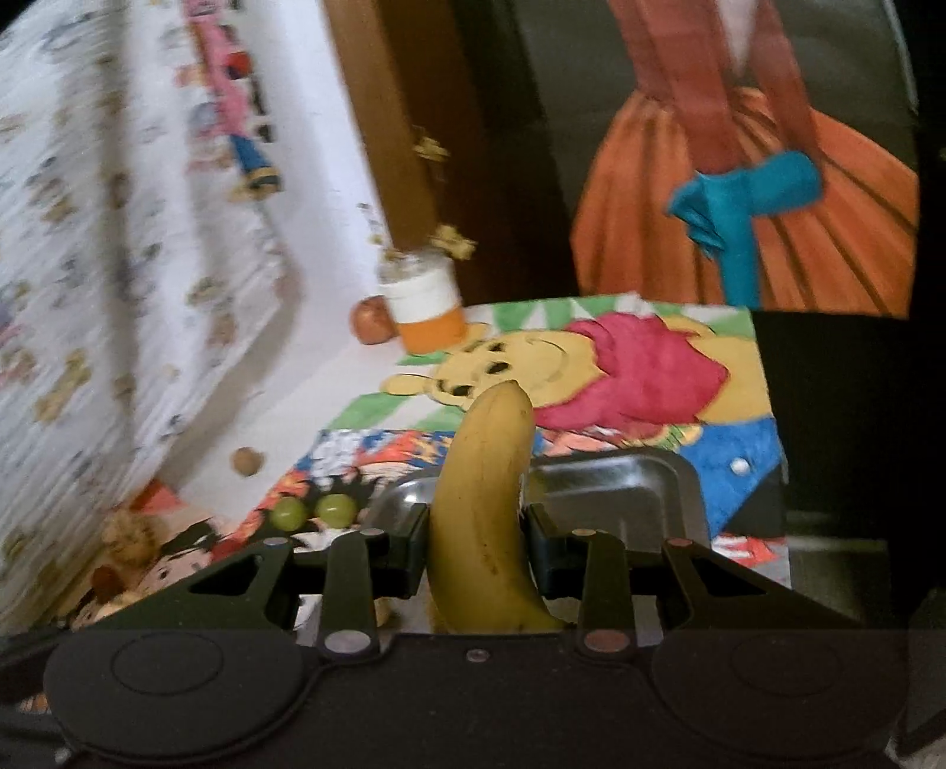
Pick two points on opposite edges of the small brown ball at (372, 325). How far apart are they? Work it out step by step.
Physical size ≈ 6.0 cm
Endpoints: (362, 300), (380, 343)
Apparent size = √((380 − 362)² + (343 − 300)²) = 47 px
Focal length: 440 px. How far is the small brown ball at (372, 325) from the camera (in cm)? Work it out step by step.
Distance from the camera = focal length × physical size / apparent size = 440 × 6.0 / 47 = 56.2 cm
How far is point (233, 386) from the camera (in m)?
0.437
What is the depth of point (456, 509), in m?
0.123
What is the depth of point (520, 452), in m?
0.151
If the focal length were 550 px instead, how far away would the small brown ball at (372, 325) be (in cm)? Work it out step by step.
Distance from the camera = focal length × physical size / apparent size = 550 × 6.0 / 47 = 70.2 cm
